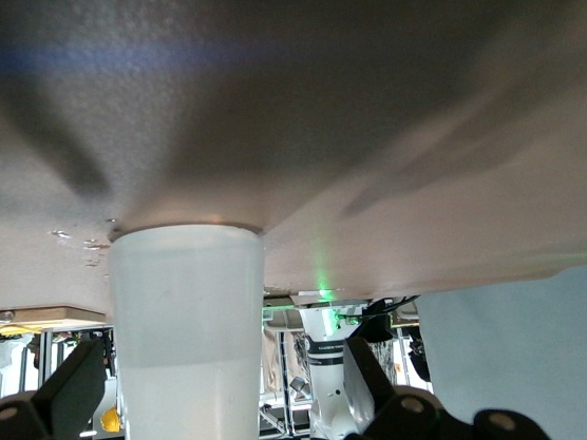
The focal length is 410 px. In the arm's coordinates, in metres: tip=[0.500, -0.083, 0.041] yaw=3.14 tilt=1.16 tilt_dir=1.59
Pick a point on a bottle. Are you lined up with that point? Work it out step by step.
Bottle: at (187, 330)
Where the gripper would land, going straight down: (224, 343)
Gap right in the image ≈ -0.014 m
Gap up in the image ≈ 0.006 m
Image right, in the arm's axes = (cos(yaw), sin(yaw)) = (cos(3.14), sin(3.14)) = (-1.000, 0.002)
Image up, in the arm's axes = (-sin(yaw), cos(yaw)) = (-0.002, -1.000)
Move = gap right × image right + gap up × image up = -0.014 × (-1.000, 0.002) + 0.006 × (-0.002, -1.000) = (0.014, -0.006) m
Target = tip + move = (0.500, -0.083) + (0.014, -0.006) = (0.514, -0.089) m
Distance to move = √(0.014² + (-0.006)²) = 0.015 m
Lined up (within 0.02 m)? 0.015 < 0.02, so yes
